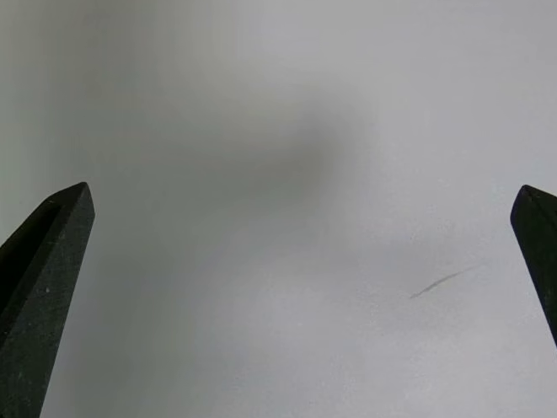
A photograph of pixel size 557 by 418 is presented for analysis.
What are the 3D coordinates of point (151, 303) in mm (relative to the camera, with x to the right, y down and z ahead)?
(-57, 42, 240)

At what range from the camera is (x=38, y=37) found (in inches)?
9.34

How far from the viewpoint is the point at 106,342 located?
0.789 feet

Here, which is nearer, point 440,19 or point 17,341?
point 17,341

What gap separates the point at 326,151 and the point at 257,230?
0.150ft

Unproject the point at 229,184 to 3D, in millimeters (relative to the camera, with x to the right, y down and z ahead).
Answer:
(-22, -11, 240)

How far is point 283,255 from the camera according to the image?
24.1 centimetres

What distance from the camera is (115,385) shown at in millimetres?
241

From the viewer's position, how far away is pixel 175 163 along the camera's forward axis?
9.41 inches

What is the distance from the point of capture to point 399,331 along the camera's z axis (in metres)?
0.242

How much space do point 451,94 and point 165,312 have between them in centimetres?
15.7

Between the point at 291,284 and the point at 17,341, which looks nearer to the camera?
the point at 17,341

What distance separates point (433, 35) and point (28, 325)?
0.211m

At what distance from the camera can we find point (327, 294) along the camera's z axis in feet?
0.792

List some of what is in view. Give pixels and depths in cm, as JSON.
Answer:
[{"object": "bare white table", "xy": [299, 342], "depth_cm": 24.2}]

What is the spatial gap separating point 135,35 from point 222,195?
79 mm

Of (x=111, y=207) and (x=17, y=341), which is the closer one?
(x=17, y=341)

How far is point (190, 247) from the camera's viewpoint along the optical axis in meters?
0.240
